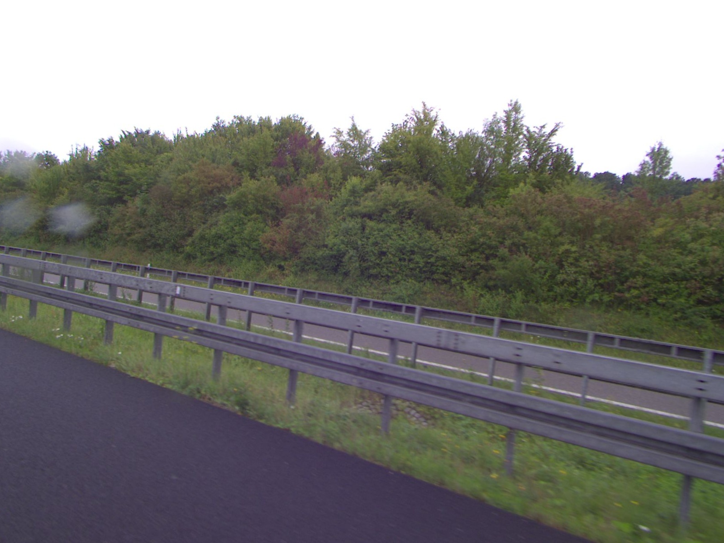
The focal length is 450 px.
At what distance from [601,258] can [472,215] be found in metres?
6.33

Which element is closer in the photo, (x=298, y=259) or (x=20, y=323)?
(x=20, y=323)

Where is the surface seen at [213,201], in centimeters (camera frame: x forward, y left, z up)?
(3109, 1049, 477)

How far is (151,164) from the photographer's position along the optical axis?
1582 inches

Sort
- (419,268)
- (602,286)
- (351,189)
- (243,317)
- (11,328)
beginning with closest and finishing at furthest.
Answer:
(11,328) < (243,317) < (602,286) < (419,268) < (351,189)

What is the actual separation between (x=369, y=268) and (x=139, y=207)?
19.9 m

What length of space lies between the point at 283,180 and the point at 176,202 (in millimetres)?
7857

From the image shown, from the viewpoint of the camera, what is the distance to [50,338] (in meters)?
6.93

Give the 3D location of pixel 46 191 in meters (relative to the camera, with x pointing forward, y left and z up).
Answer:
(45.10, 32.84, 8.03)

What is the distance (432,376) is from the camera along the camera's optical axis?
7949 millimetres

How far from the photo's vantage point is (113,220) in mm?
34867

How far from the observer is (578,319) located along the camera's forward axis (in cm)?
1882

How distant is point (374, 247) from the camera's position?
24.0 m

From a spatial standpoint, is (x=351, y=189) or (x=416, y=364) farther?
(x=351, y=189)

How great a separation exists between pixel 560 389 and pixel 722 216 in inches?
577

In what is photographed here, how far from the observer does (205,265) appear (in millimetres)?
29355

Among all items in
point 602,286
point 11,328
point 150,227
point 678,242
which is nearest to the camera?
point 11,328

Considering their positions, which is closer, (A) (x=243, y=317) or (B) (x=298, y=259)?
(A) (x=243, y=317)

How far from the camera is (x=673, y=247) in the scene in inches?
769

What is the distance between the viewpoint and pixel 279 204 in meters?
29.7

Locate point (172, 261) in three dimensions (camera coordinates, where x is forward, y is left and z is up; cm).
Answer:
(3087, 1341, 67)

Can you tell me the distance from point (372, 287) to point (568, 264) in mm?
9361

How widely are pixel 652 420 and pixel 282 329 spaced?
7.92 metres
